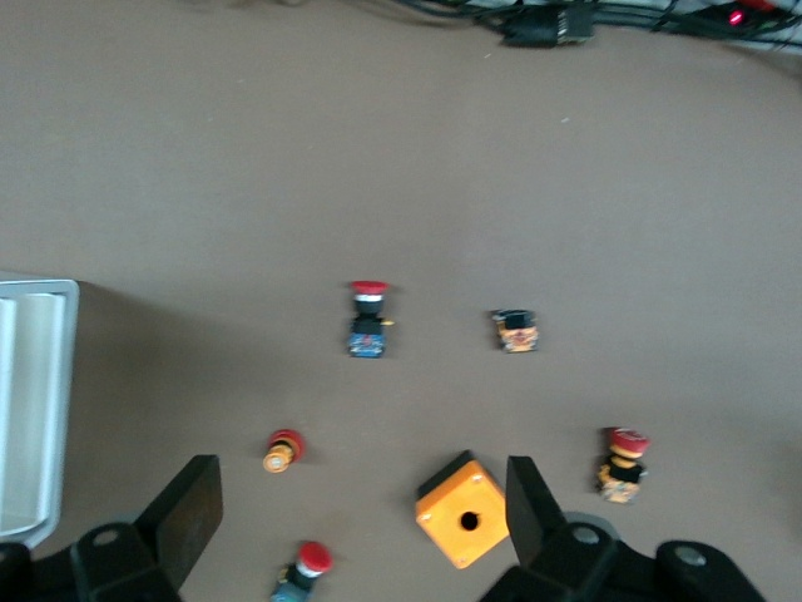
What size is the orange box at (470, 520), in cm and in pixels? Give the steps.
Physical size ~ 9.0 cm
Opposite edges: (435, 476), (492, 547)
Apparent size = sqrt((492 - 435)**2 + (547 - 476)**2) = 91 px
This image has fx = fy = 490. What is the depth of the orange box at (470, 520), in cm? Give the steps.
Distance from the camera = focal length * physical size / apparent size = 490 * 9.0 / 91 = 48.5 cm
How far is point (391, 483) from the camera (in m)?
0.543
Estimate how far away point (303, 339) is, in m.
0.528
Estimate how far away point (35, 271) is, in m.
0.520
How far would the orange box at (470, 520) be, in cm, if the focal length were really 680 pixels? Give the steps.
Distance from the camera = focal length * physical size / apparent size = 680 * 9.0 / 91 = 67.3 cm
